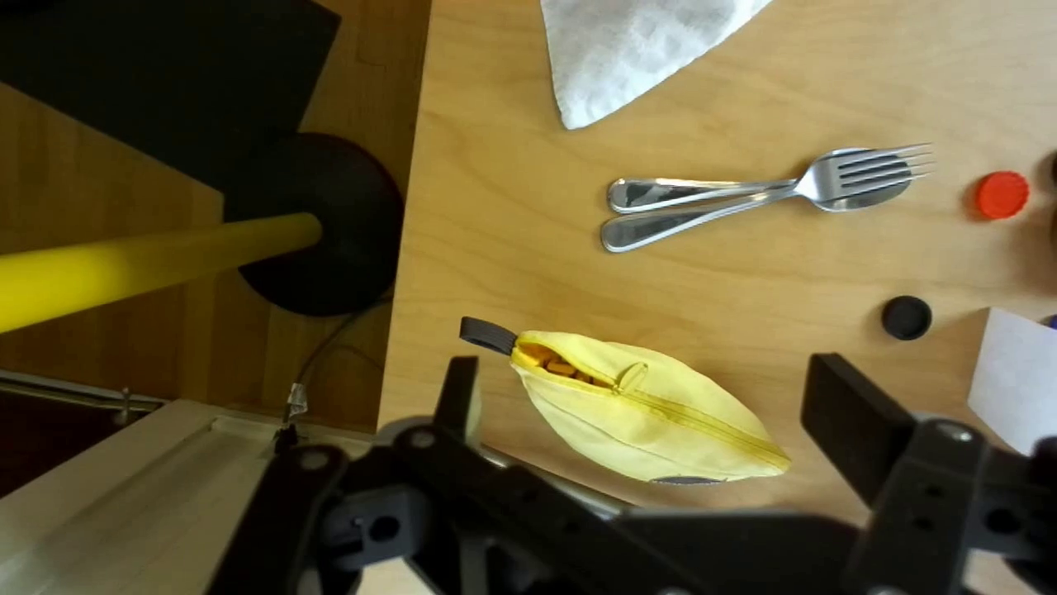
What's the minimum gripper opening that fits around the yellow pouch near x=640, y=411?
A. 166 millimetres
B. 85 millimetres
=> B
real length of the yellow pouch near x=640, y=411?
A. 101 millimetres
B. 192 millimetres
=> B
